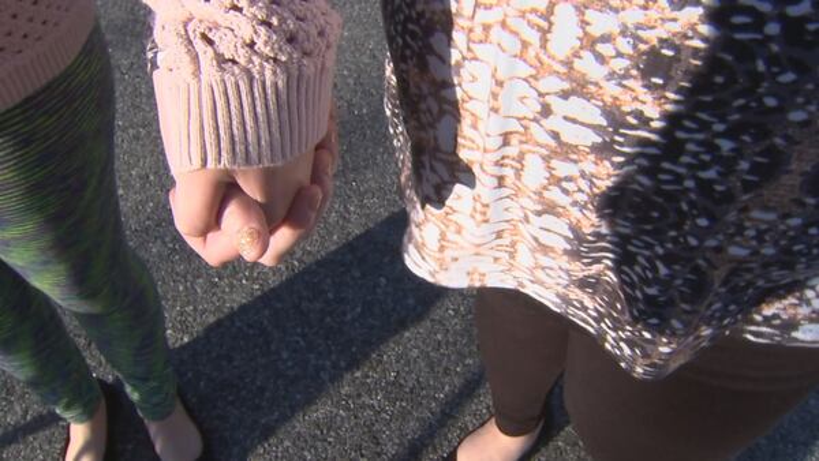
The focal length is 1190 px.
length of the ribbed sweater cuff located at (x=243, y=116) (cm) ... 10.0
